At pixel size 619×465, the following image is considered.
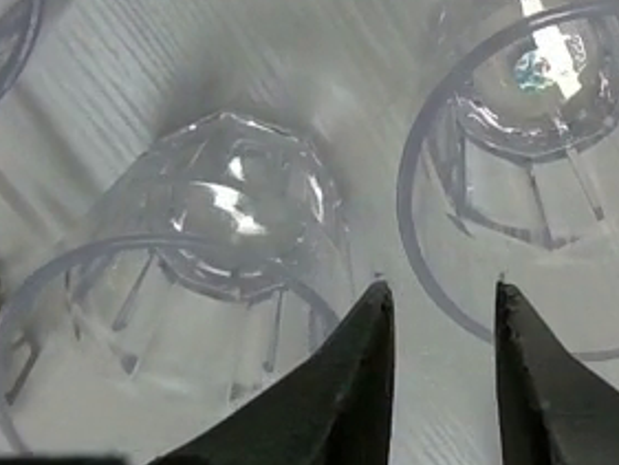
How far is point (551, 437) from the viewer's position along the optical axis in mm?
80

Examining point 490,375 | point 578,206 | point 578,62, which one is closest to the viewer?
point 578,62

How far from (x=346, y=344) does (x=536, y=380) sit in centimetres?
2.7

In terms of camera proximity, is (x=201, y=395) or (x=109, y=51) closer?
(x=109, y=51)

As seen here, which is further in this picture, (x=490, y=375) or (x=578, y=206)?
(x=490, y=375)

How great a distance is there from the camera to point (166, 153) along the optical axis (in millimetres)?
265

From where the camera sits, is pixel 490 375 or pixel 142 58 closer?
pixel 142 58

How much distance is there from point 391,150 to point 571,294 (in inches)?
3.24

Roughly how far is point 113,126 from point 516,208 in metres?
0.127

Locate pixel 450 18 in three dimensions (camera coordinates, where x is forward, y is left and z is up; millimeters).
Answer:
(243, -41, 62)

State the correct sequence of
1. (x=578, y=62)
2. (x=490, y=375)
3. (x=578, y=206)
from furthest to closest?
(x=490, y=375) → (x=578, y=206) → (x=578, y=62)

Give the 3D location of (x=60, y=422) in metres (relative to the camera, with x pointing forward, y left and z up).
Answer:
(0.328, 0.087, -0.067)

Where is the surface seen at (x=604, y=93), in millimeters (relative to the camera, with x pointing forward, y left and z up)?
(251, -90, 42)

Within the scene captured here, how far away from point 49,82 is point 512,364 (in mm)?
195

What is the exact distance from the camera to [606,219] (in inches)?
10.72

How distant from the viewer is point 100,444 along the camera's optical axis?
1.088 ft

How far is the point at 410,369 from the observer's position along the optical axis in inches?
12.07

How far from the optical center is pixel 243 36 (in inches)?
9.91

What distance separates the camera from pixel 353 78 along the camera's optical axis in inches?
10.06

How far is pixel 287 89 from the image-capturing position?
25.9 cm

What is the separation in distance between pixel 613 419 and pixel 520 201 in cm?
19.2

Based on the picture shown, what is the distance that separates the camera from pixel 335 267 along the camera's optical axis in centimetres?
28.5
